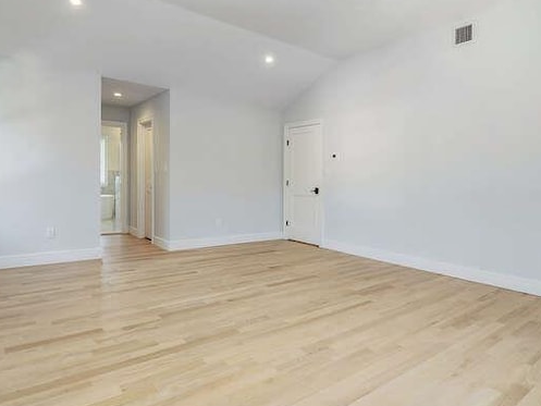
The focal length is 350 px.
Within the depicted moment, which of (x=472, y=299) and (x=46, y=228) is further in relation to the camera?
(x=46, y=228)

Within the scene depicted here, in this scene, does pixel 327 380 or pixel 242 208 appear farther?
pixel 242 208

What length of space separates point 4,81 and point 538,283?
6.02 m

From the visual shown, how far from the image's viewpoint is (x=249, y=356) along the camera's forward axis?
6.98 feet

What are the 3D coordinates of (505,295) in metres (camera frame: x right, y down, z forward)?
(2.21, 0.87, 3.49)

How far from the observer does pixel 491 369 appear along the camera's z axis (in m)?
2.09

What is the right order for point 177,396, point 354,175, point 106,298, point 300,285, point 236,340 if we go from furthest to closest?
point 354,175 > point 300,285 > point 106,298 > point 236,340 > point 177,396

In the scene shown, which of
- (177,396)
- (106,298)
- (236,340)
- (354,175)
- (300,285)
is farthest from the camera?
(354,175)

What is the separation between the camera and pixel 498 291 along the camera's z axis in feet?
11.9

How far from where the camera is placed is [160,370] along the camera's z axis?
1.93 meters

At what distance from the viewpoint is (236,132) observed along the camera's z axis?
5863 mm

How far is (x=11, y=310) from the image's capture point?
273 cm

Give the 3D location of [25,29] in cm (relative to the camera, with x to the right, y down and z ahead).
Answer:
(-261, -184, 356)

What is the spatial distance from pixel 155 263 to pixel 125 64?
2602 millimetres

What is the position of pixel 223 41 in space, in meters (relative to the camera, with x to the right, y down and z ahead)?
(-0.60, -2.04, 4.40)

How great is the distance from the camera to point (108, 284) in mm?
3469

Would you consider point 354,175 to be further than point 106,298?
Yes

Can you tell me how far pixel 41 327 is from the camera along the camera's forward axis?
2.45 m

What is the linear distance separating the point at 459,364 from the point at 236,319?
1467 mm

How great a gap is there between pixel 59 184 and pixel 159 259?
1575 millimetres

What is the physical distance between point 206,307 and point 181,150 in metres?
3.00

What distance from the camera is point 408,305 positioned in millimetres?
3122

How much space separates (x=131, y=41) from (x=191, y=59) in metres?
0.81
